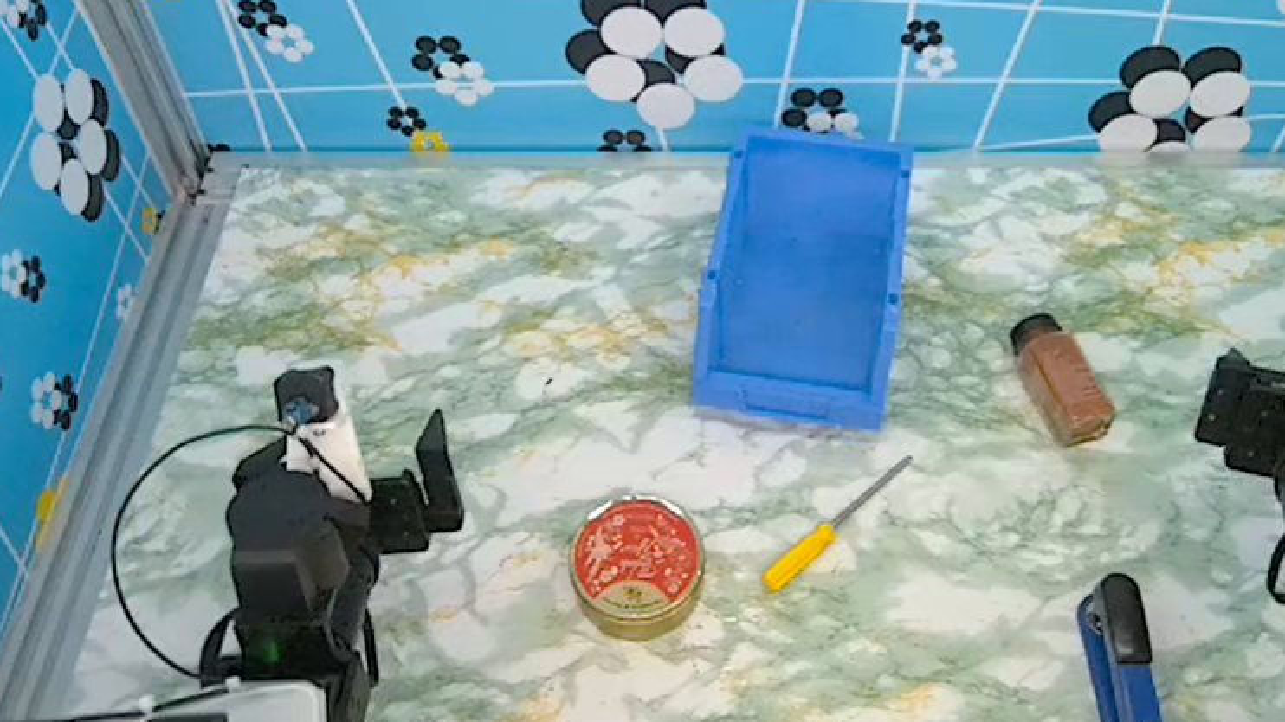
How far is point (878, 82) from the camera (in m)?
1.200
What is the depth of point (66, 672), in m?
0.930
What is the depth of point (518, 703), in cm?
89.3
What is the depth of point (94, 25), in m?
1.102
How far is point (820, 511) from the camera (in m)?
0.988
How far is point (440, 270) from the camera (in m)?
1.139
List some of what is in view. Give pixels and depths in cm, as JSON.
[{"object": "brown spice jar", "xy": [1057, 369], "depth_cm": 102.9}, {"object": "round red gold tin", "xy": [638, 563], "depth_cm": 92.0}]
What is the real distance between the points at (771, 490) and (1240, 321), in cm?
44.3
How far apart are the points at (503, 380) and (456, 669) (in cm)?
25.1
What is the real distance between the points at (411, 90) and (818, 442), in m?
0.519
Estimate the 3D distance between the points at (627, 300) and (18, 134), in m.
0.504
